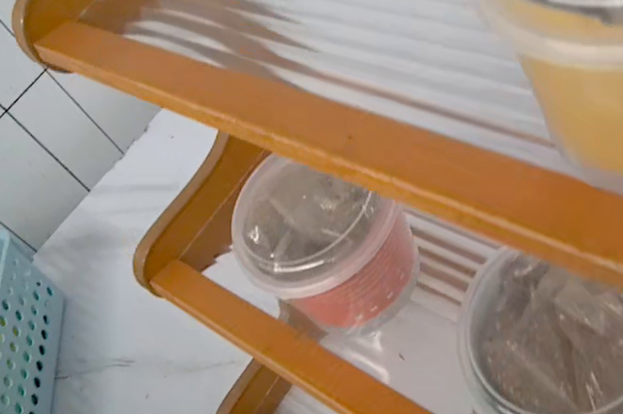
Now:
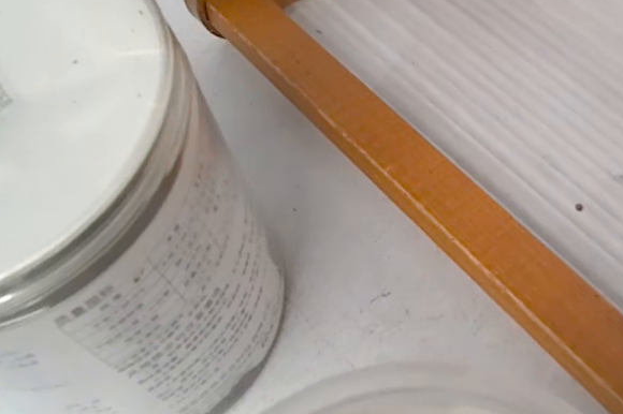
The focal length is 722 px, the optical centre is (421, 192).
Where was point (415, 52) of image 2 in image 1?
out of view
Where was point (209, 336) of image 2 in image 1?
out of view
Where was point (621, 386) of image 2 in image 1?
out of view
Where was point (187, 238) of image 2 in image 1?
out of view
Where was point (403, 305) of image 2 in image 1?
out of view
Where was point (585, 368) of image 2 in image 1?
out of view
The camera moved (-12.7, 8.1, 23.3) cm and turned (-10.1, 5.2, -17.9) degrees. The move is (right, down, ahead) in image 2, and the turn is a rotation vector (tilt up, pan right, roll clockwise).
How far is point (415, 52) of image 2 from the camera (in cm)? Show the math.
Match in image 1: out of view, so can't triangulate
Depth ≈ 27.7 cm
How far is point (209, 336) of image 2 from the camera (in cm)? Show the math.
Match in image 1: out of view, so can't triangulate
Depth ≈ 18.5 cm
